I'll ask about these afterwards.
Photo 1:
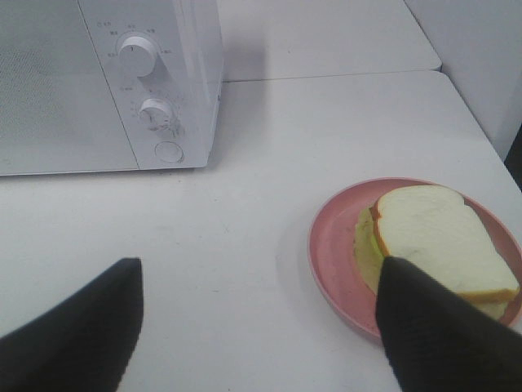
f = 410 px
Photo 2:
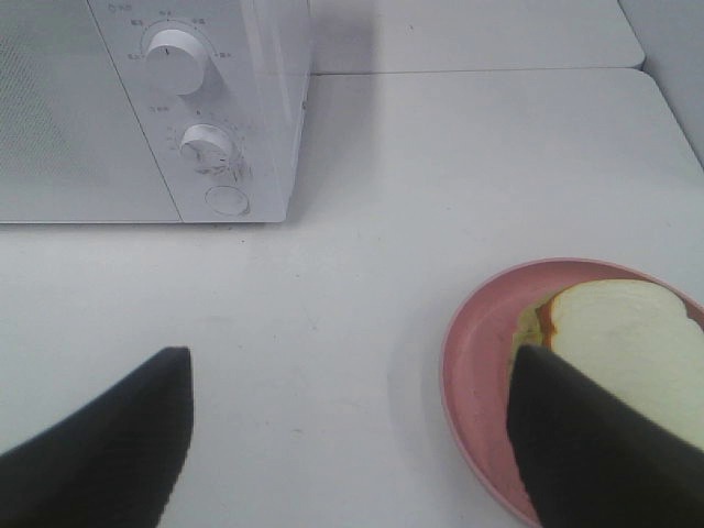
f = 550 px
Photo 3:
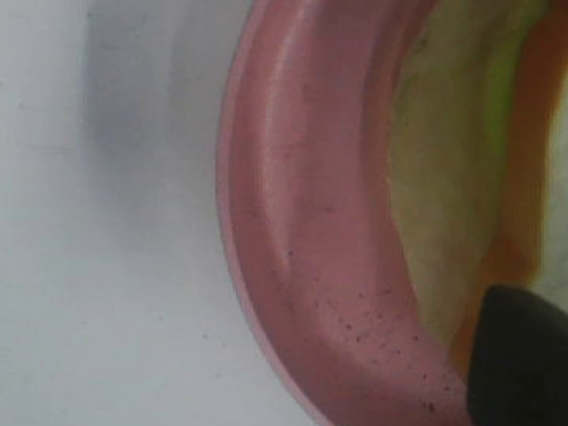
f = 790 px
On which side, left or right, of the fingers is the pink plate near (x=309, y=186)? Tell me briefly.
Right, no doubt.
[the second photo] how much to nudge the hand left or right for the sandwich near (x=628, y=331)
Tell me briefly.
It comes to 18.6 cm to the right.
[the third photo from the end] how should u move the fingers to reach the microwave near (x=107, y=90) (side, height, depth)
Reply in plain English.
Approximately 16.7 cm to the left, 0.1 cm up and 37.5 cm forward.
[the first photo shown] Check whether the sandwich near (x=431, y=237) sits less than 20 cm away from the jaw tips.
No.
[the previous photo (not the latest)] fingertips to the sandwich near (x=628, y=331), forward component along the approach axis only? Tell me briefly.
21.3 cm.
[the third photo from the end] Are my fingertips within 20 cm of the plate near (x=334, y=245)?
No.
